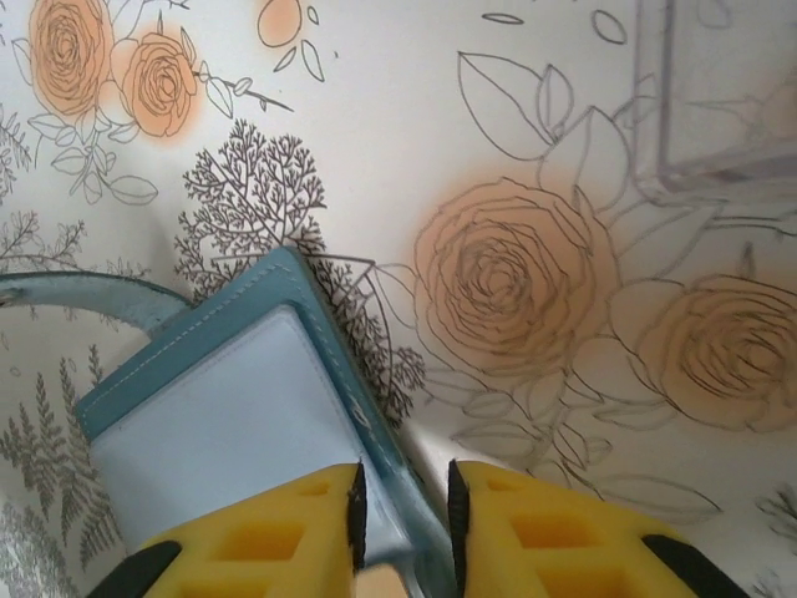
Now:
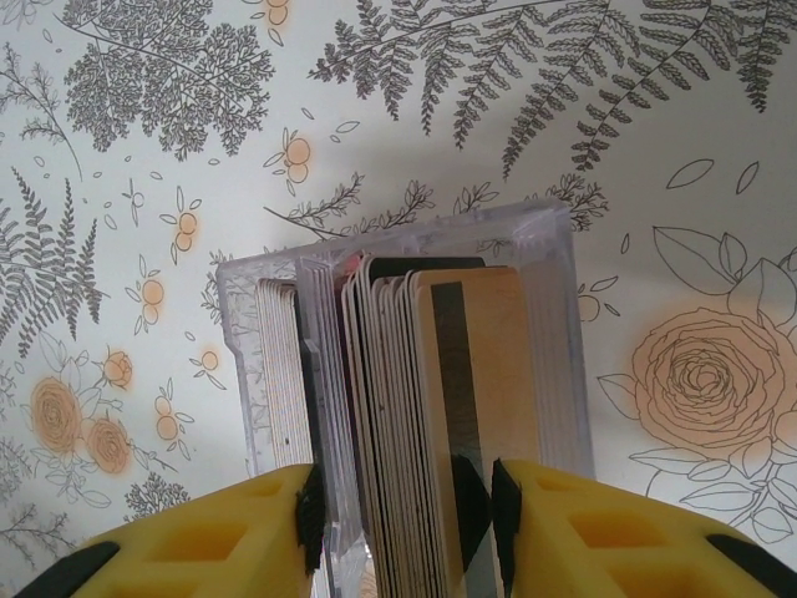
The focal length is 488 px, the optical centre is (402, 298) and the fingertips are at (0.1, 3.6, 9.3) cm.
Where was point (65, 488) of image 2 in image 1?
[82, 180]
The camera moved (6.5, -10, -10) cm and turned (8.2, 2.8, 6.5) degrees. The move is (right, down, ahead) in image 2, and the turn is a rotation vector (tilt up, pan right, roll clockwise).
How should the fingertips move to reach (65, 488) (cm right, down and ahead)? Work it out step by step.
Same point in image 1: (82, 180)
Lens distortion: small
Corrected for the turn = (82, 180) rotated by (-8.2, -2.8, -6.5) degrees = (46, 288)
Shift in y = 288 − 488 = -200 px
Pixels from centre = 288 − 298 = -10 px
Depth = (focal length × move down − pixels from centre × move ahead) ÷ shift = (488 × (-10) − (-10) × (-10)) ÷ (-200) = (-4880 − 100) ÷ (-200) = -4980 ÷ (-200) = 24.9 cm
Right of the camera ≈ -17.5 cm
Down from the camera ≈ 9.9 cm
Offset = (right, down, depth) − fingertips = (-17.5, 9.9, 24.9) − (0.1, 3.6, 9.3) = (-17.6, 6.3, 15.6) cm
Between the fingers? no
